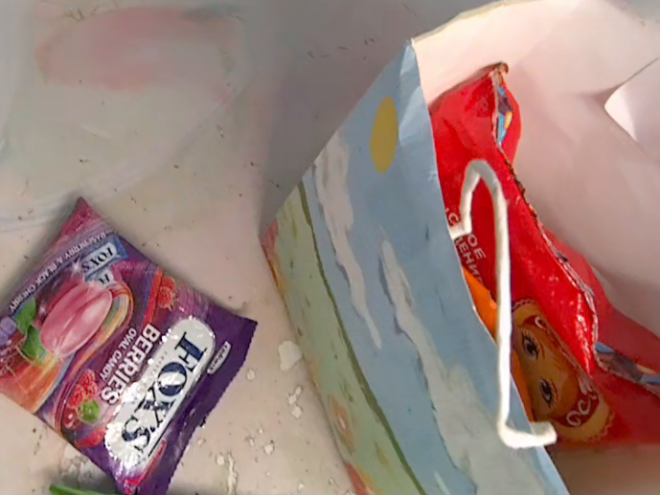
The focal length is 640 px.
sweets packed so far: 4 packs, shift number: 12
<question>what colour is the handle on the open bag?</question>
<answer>white</answer>
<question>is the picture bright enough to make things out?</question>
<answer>yes, it's well lit</answer>
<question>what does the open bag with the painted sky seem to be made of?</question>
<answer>paper</answer>
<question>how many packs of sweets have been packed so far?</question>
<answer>4 packs</answer>
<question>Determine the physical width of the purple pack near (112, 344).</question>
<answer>About 154 millimetres across.</answer>
